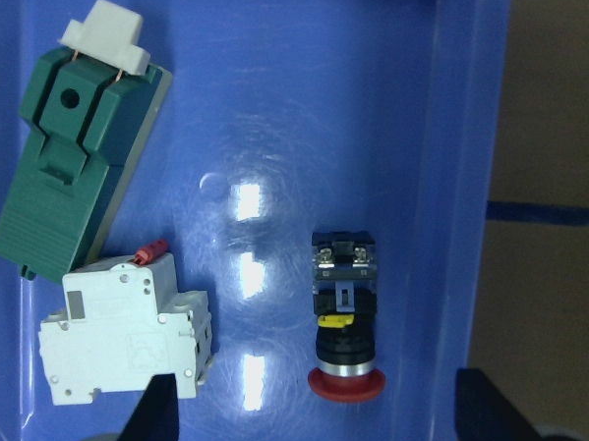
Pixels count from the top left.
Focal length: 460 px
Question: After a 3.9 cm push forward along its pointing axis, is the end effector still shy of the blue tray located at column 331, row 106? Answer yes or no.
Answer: yes

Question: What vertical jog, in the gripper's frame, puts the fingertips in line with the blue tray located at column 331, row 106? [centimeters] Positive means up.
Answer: +10.6

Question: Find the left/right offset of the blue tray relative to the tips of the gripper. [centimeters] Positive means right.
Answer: +1.5

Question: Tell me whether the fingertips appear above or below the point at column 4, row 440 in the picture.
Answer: above

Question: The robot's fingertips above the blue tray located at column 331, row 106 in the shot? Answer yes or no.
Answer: no

